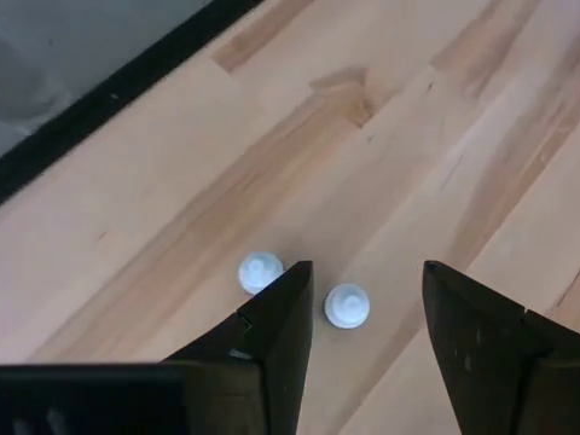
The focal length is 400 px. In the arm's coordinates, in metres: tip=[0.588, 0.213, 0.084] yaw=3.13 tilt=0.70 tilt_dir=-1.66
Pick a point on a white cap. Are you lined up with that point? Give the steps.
White cap: pixel (347, 302)
Spot straight below the gripper: (359, 301)
Offset right in the picture ≈ -0.005 m
Offset up in the picture ≈ -0.001 m
Picture right, in the arm's axes = (cos(yaw), sin(yaw)) = (cos(3.13), sin(3.13)) = (-1.000, 0.012)
Picture up, in the arm's axes = (-sin(yaw), cos(yaw)) = (-0.012, -1.000)
Move = offset right · picture right + offset up · picture up = -0.005 · (-1.000, 0.012) + (-0.001) · (-0.012, -1.000) = (0.005, 0.001) m
Target = tip + move = (0.588, 0.213) + (0.005, 0.001) = (0.593, 0.214) m
Length of the move = √(0.005² + 0.001²) = 0.005 m
Lined up (within 0.02 m)? 0.005 < 0.02, so yes
